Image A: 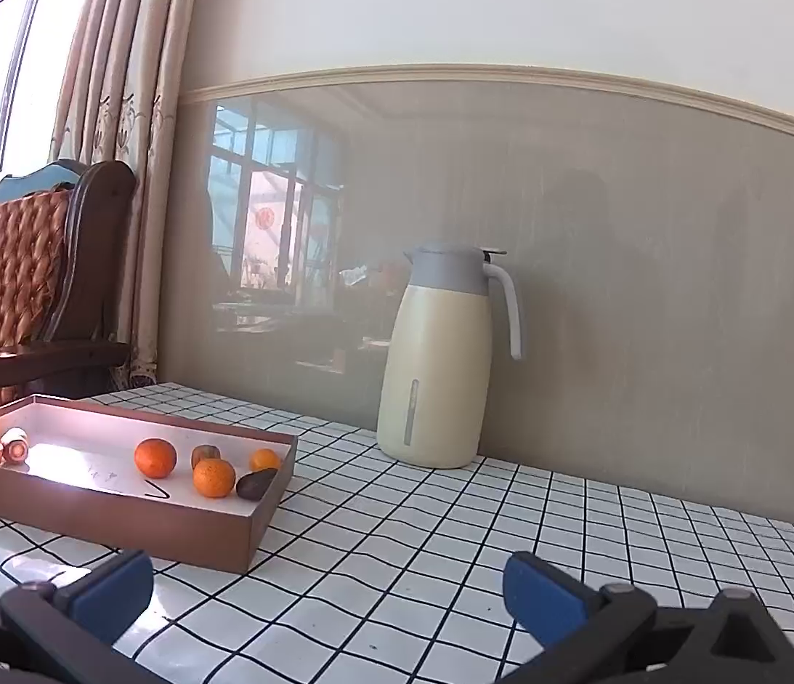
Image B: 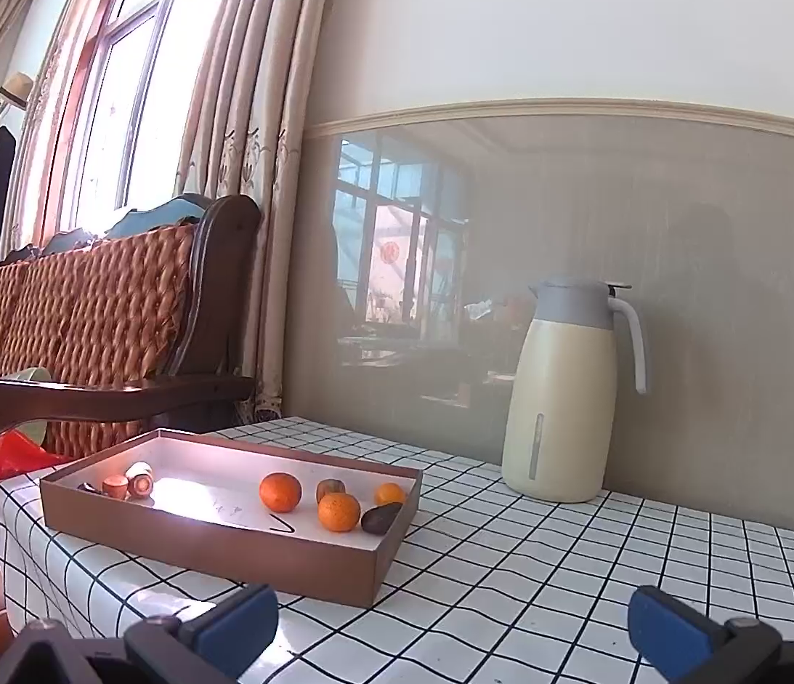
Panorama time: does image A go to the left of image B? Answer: no
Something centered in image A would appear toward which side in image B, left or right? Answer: right
